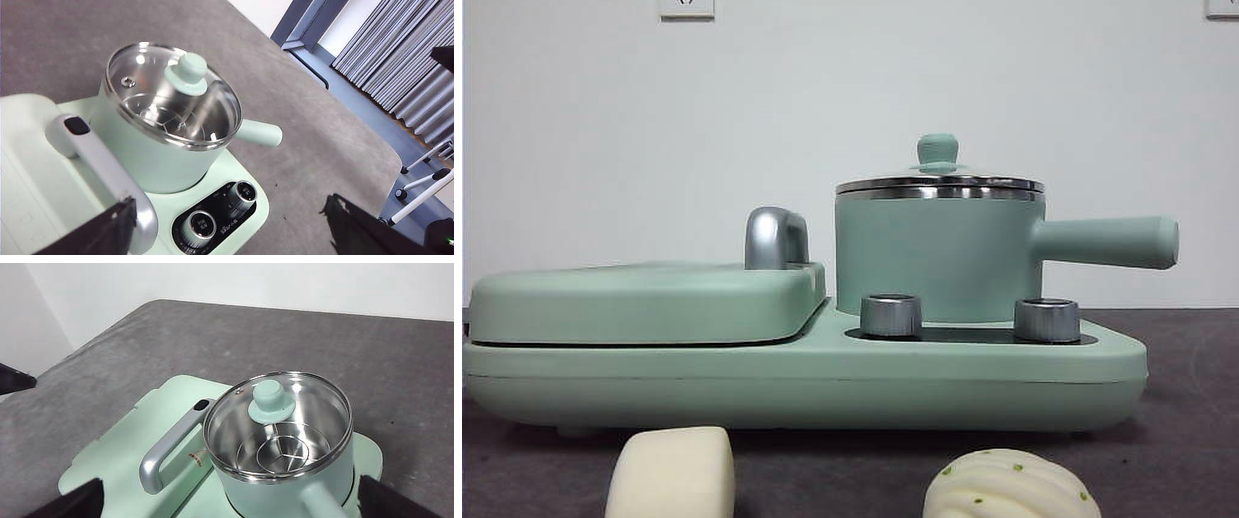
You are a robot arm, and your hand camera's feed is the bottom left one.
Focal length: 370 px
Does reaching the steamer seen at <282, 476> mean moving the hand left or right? Right, as far as I can tell.
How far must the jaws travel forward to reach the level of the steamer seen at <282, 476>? Around 184 millimeters to go.
